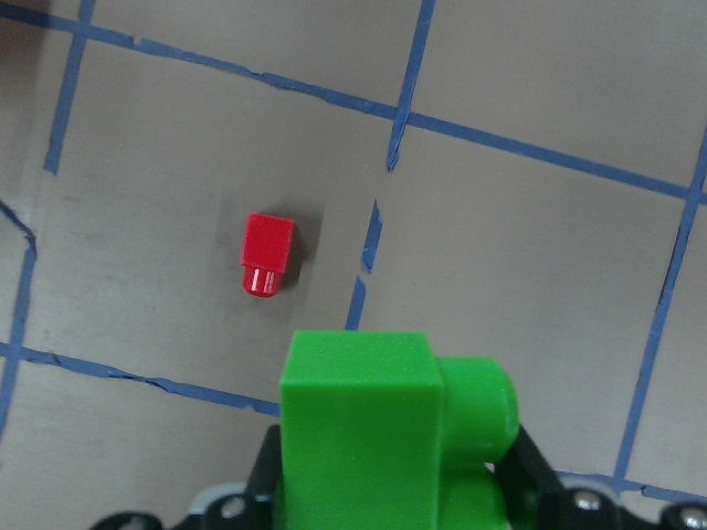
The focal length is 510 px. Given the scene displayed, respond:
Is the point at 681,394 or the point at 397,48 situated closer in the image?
the point at 397,48

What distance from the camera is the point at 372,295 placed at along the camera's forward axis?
1.281 ft

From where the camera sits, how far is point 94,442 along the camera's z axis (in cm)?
38.7

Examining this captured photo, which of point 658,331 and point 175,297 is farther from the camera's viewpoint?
point 658,331

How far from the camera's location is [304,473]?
0.416 feet

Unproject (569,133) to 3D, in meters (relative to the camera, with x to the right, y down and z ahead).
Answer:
(0.163, -0.101, 0.392)

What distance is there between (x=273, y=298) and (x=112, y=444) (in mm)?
165

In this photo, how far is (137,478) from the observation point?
0.391 meters

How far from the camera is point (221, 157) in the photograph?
0.376 metres

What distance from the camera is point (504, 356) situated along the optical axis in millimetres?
400

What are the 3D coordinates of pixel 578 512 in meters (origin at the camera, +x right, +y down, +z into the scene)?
(0.045, 0.051, 0.104)

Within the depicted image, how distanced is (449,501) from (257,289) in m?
0.243

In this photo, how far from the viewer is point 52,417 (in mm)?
384

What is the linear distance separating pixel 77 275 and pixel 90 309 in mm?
27

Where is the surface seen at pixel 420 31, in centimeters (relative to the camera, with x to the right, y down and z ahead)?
(4.8, -17.3, 37.9)

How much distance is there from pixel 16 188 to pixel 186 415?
207 mm

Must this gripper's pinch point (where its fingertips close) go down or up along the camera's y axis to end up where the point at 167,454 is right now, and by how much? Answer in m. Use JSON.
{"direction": "down", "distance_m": 0.087}

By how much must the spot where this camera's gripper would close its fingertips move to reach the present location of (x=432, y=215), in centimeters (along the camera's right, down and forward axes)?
(4.6, -9.5, 22.9)

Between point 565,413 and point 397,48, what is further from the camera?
point 565,413

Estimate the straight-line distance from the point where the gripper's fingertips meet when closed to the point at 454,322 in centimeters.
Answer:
24.5

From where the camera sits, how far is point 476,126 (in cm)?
38.7

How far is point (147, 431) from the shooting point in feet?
1.276

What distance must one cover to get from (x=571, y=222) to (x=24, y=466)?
1.496 feet

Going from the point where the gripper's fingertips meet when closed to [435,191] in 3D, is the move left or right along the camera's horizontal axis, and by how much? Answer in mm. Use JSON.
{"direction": "right", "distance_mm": 49}

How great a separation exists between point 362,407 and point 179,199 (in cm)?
29.6
